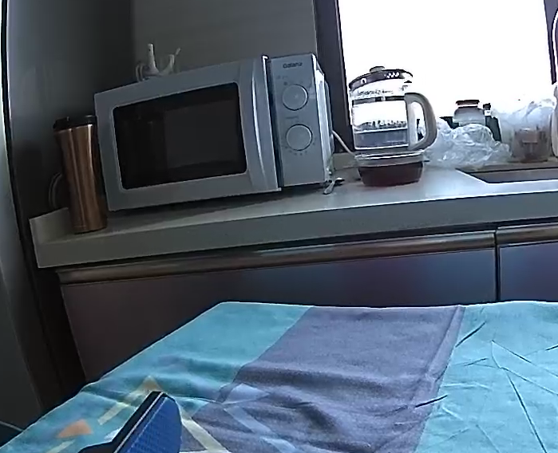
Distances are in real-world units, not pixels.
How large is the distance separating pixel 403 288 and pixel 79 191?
57.2cm

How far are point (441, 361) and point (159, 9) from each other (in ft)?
3.984

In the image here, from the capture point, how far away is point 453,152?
107.7 cm

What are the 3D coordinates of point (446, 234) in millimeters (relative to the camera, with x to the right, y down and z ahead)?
(239, 11, 675)

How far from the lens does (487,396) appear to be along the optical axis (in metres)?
0.310

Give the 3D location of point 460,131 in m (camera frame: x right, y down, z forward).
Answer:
(0.422, -0.230, 1.092)

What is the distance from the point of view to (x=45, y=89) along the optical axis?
0.860 meters

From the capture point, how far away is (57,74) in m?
0.895

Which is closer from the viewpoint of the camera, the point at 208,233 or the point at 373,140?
the point at 208,233

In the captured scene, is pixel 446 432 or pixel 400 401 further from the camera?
pixel 400 401

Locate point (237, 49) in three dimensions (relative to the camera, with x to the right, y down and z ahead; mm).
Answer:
(-122, -462, 1229)

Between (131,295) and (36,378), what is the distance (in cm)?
23.5

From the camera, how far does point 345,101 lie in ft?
4.012

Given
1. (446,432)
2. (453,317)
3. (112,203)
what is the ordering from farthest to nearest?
(112,203), (453,317), (446,432)

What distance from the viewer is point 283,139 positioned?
2.915 feet

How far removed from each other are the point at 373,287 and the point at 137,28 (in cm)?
100.4

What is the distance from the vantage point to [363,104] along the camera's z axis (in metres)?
1.099

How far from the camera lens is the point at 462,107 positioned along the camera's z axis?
117.6 centimetres

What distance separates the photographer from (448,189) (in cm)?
75.0

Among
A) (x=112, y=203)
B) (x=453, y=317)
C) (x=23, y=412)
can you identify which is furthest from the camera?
(x=112, y=203)

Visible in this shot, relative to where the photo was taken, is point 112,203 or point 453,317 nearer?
point 453,317

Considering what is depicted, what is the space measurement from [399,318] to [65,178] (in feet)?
2.111

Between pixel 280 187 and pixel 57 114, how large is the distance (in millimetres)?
480
